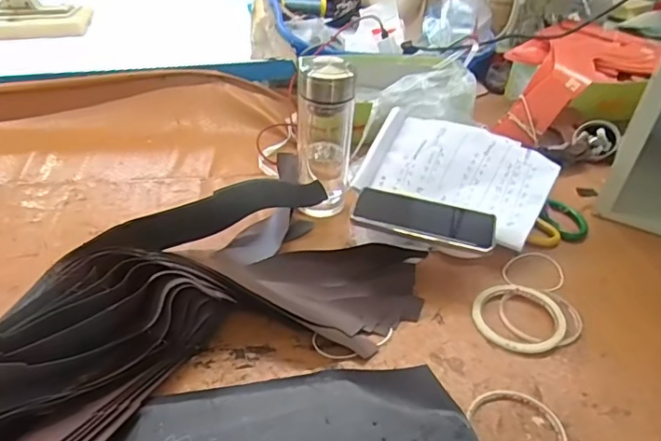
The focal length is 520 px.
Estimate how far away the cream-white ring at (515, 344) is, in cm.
57.3
